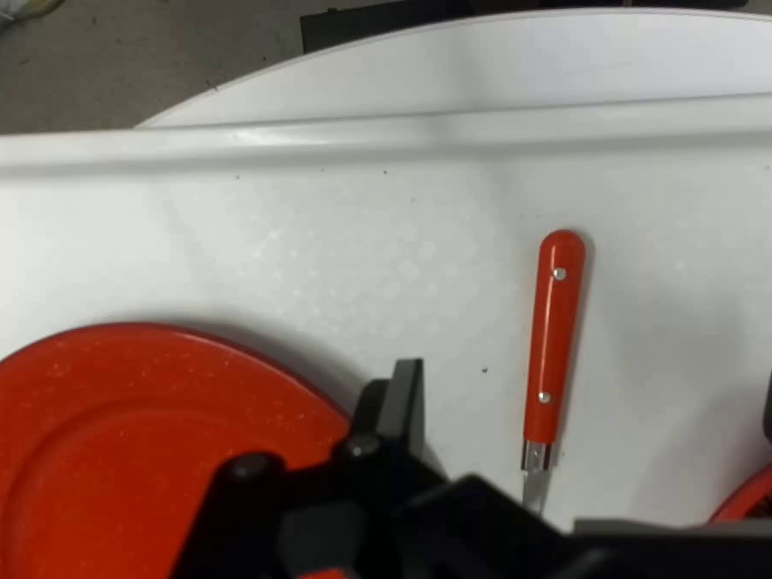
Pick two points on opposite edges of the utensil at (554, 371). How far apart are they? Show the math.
Physical size ≈ 1.7 cm
Edge pixels: (529, 368), (570, 373)
Apparent size = √((570 − 529)² + (373 − 368)²) = 41 px
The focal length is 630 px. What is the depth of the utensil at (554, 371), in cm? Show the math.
Distance = focal length × physical size / apparent size = 630 × 1.7 / 41 = 26.1 cm
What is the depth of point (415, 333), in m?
0.27
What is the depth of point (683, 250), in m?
0.25
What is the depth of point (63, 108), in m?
1.12
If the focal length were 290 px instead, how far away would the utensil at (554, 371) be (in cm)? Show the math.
Distance = focal length × physical size / apparent size = 290 × 1.7 / 41 = 12.0 cm
